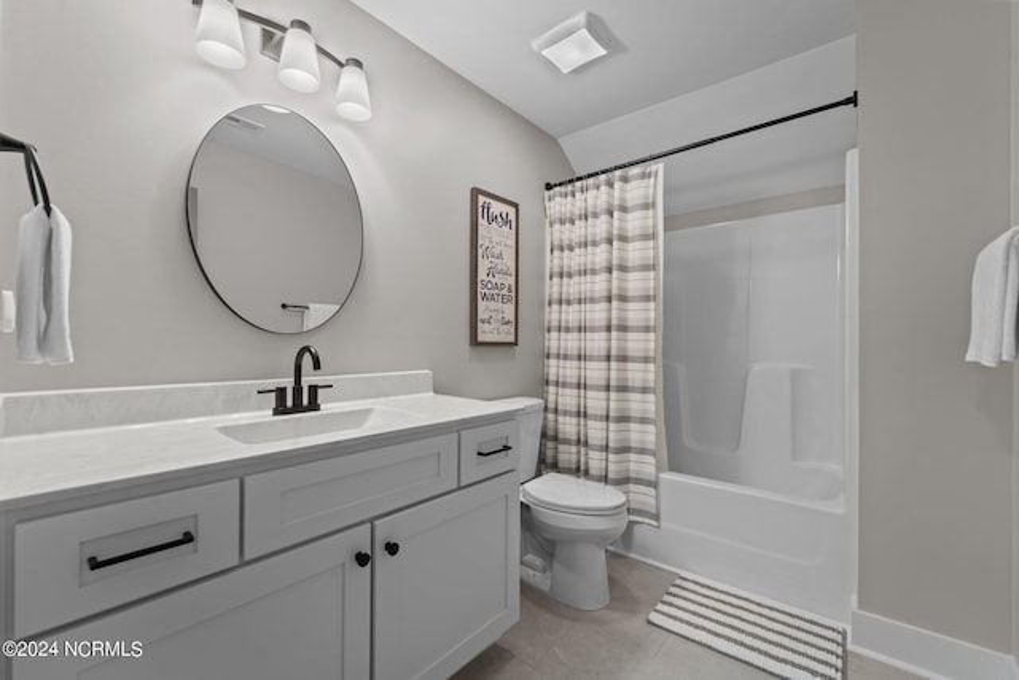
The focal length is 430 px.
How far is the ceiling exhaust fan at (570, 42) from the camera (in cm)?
183.8
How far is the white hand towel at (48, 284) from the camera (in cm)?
77.3
